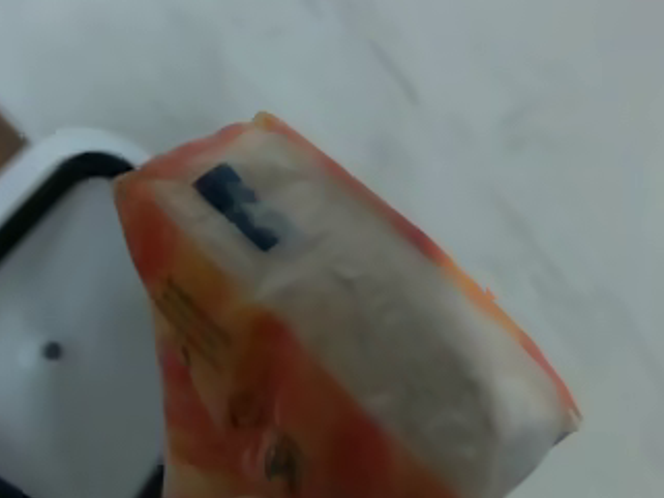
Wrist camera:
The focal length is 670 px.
Q: distance between the spot at [131, 73] and the white scanner at [5, 428]?
Options: 275mm | 191mm | 92mm | 133mm
Answer: 133mm
Range to the white scanner at [5, 428]?
Options: 155mm | 101mm
Answer: 155mm
Depth-wise, the spot at [627, 484] or the spot at [106, 32]: which comes first?
Options: the spot at [106, 32] | the spot at [627, 484]
Answer: the spot at [106, 32]
What's the distance to the spot at [131, 73] from the camera position?
Options: 238mm | 50mm | 142mm | 84mm
Answer: 238mm
What's the length of the vector from the spot at [29, 60] to the spot at [394, 180]?
Options: 527mm | 273mm | 141mm | 1017mm
Answer: 141mm
So how far away from us is the spot at [54, 360] in this picture?
Options: 28mm | 163mm | 50mm | 90mm
Answer: 163mm
Determine the distance from the spot at [619, 418] to the spot at [106, 32].
Options: 113mm | 234mm | 484mm
Answer: 234mm
